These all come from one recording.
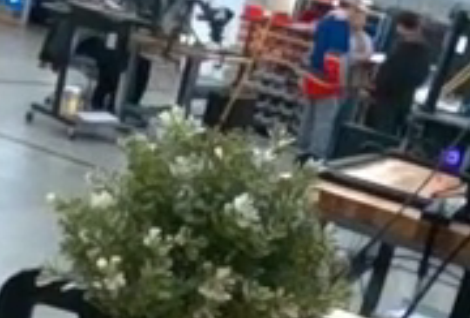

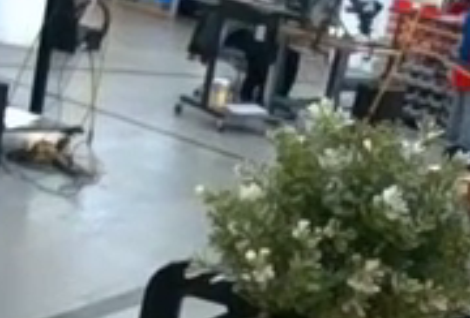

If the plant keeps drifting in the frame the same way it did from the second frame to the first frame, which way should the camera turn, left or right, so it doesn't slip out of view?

left

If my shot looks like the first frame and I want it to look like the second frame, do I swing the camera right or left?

left

